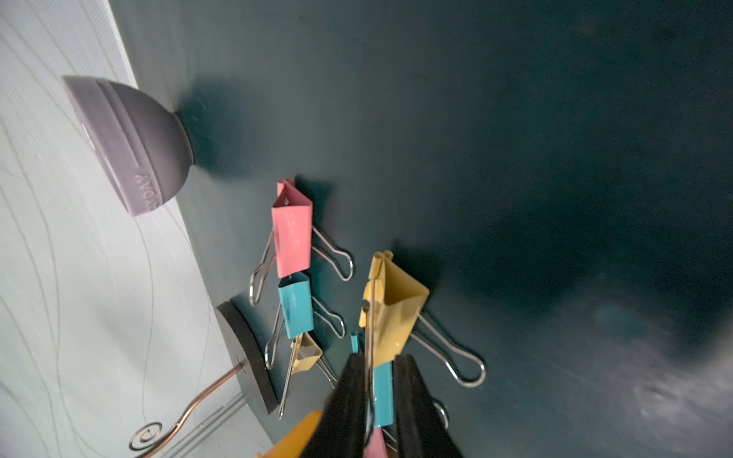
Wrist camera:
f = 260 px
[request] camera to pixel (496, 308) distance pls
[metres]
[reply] 0.091 metres from the camera.
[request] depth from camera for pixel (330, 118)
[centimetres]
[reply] I'd estimate 11.5 centimetres.
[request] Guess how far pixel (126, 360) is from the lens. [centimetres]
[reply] Approximately 52.5 centimetres.
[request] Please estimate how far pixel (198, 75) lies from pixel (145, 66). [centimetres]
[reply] About 15.7 centimetres apart.
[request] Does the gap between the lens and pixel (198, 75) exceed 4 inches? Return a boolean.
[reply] true
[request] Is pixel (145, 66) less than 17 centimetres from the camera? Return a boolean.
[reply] false
